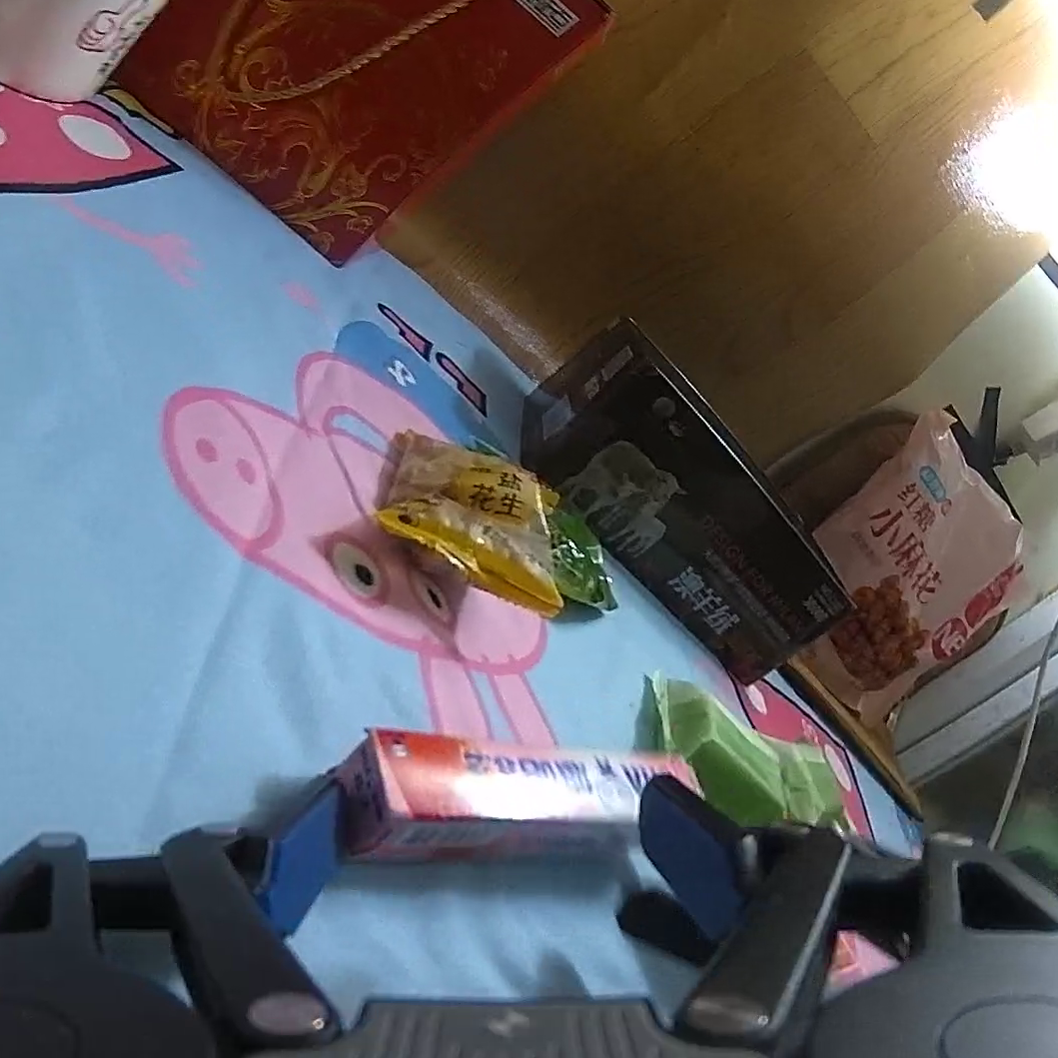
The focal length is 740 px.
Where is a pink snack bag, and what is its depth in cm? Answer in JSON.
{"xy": [918, 571], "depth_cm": 54.7}
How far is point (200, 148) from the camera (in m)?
0.302
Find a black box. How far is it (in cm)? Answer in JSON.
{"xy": [688, 502], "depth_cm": 36.2}
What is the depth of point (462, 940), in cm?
15.9
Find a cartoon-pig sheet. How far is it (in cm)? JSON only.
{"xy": [39, 530], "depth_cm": 13.1}
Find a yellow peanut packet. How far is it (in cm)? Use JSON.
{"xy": [478, 523], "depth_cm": 22.6}
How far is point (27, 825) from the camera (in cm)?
10.0
